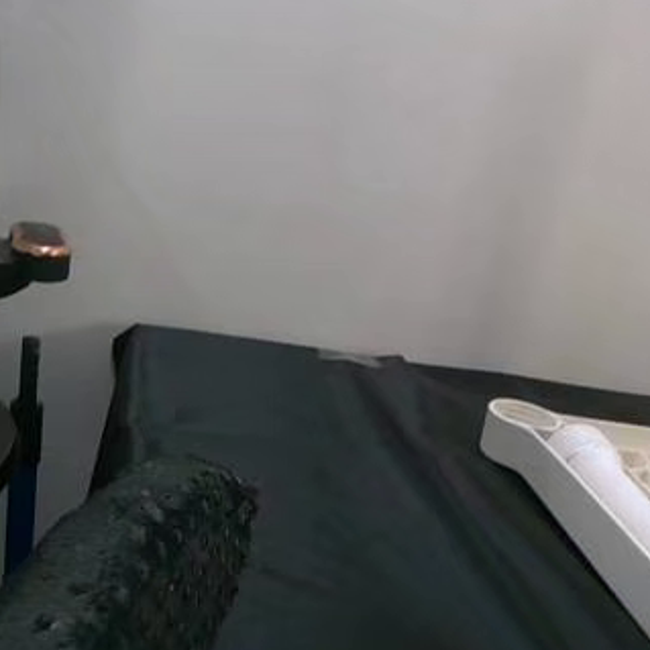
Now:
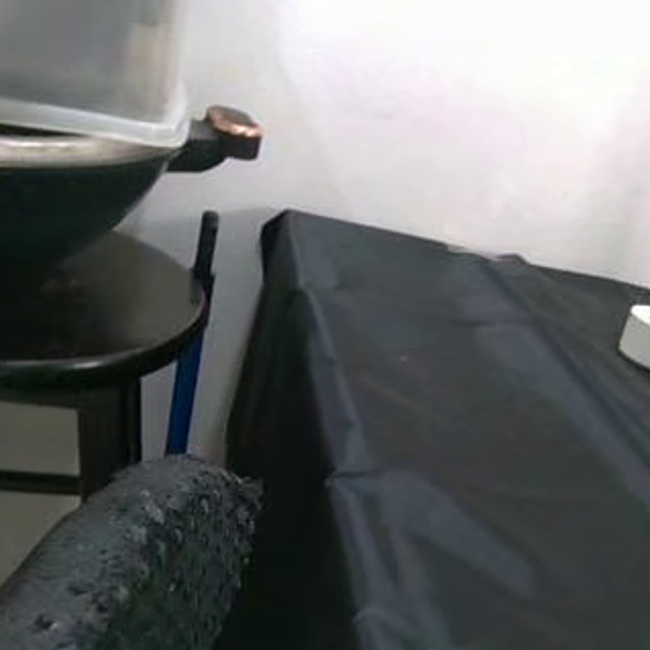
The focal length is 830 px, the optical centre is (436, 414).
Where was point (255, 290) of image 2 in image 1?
[106, 410]
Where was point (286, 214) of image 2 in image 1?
[135, 329]
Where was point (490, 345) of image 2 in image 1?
[340, 473]
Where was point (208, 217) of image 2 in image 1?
[29, 342]
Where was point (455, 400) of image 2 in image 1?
[278, 557]
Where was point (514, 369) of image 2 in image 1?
[363, 503]
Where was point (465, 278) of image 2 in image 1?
[332, 391]
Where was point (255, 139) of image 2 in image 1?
[63, 259]
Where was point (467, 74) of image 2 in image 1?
[324, 169]
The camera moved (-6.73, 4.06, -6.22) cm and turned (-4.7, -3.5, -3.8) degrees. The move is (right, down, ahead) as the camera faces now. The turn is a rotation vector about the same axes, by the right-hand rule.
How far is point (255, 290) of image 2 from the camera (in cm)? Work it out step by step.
Same point in image 1: (106, 410)
Lens distortion: small
Without the rotation = (106, 410) rotated by (4.7, 3.5, 3.8) degrees = (165, 323)
Disparity in x = 165 − 255 = -90 px
Pixels from centre = 165 − 436 = -271 px
Depth = (focal length × move right − pixels from centre × move ahead) / disparity = (830 × (-6.73) − (-271) × (-6.22)) / (-90) = (-5585.9 − 1685.62) / (-90) = -7271.52 / (-90) = 80.8 cm
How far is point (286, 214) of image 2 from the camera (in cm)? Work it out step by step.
Same point in image 1: (135, 329)
Lens distortion: small
Without the rotation = (135, 329) rotated by (4.7, 3.5, 3.8) degrees = (196, 244)
Disparity in x = 196 − 286 = -90 px
Pixels from centre = 196 − 436 = -240 px
Depth = (focal length × move right − pixels from centre × move ahead) / disparity = (830 × (-6.73) − (-240) × (-6.22)) / (-90) = (-5585.9 − 1492.8) / (-90) = -7078.7 / (-90) = 78.7 cm
